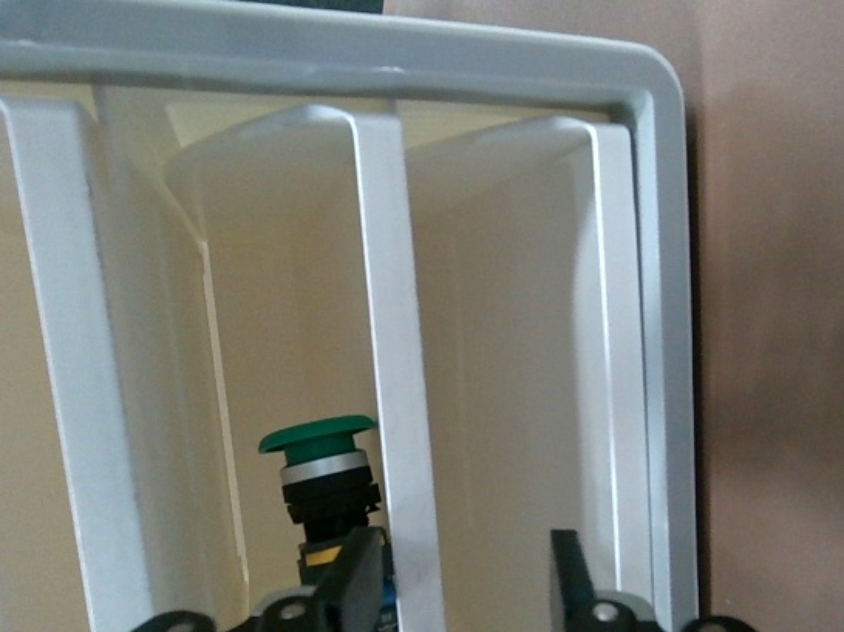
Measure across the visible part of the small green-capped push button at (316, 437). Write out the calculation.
Actual size ≈ 1.2 cm
Edge pixels: (313, 422), (322, 458)
Apparent size = sqrt((322 - 313)^2 + (458 - 422)^2) = 37 px
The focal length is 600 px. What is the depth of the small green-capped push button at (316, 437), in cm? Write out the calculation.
Distance = focal length * actual size / apparent size = 600 * 1.2 / 37 = 19.5 cm
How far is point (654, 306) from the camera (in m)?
0.17
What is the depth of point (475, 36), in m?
0.14
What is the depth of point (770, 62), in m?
0.15
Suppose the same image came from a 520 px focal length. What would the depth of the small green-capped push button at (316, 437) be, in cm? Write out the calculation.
Distance = focal length * actual size / apparent size = 520 * 1.2 / 37 = 16.9 cm
